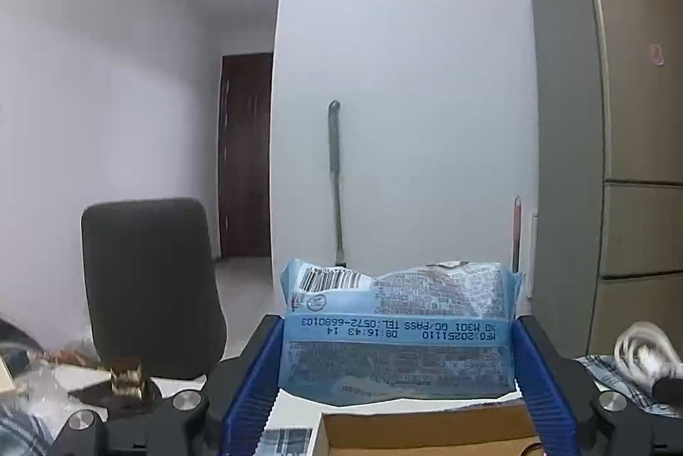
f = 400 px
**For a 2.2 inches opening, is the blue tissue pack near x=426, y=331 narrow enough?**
yes

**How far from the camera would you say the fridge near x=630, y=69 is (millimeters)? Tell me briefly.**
The depth of the fridge near x=630, y=69 is 855 millimeters.

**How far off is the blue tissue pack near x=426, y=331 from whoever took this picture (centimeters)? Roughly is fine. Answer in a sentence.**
Seen from the camera, the blue tissue pack near x=426, y=331 lies at a depth of 11 centimeters.

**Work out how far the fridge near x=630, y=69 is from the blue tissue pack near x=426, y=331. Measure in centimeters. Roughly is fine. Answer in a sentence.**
Measured in 3D, the distance from the fridge near x=630, y=69 to the blue tissue pack near x=426, y=331 is 104 centimeters.

